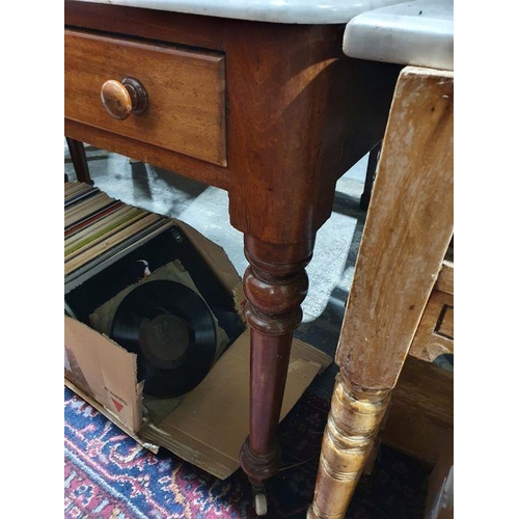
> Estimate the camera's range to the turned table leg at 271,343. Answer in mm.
1258 millimetres.
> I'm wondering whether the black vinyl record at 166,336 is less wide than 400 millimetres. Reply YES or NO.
YES.
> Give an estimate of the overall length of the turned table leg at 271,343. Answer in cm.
41.8 centimetres.
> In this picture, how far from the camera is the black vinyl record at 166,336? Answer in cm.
175.9 centimetres.
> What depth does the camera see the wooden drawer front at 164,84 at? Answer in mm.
1073 millimetres.
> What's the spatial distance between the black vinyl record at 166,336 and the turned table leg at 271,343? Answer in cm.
56.1 centimetres.
